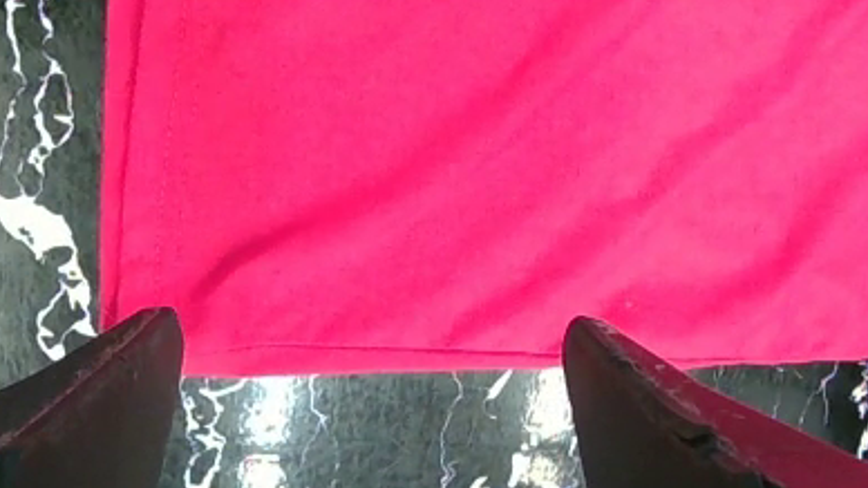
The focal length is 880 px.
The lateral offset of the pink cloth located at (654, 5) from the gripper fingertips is 98 mm right.
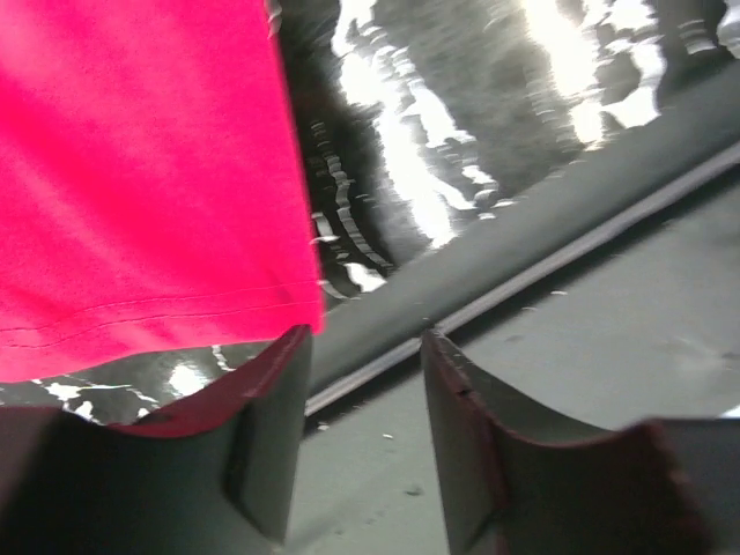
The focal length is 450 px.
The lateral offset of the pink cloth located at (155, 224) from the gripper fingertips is 62 mm left.
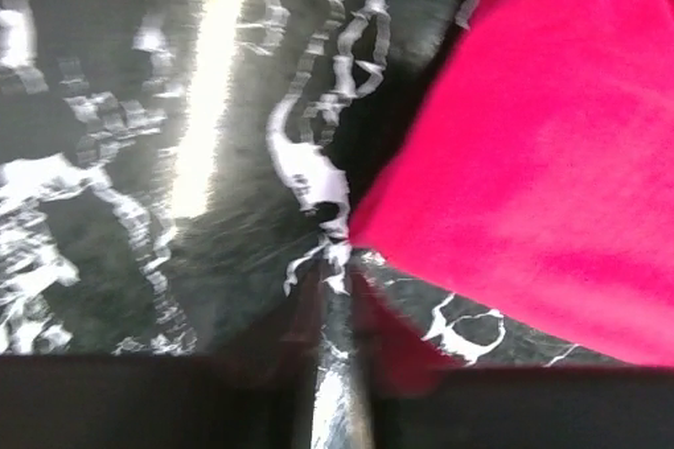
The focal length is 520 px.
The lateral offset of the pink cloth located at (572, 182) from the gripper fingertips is 65 mm right.
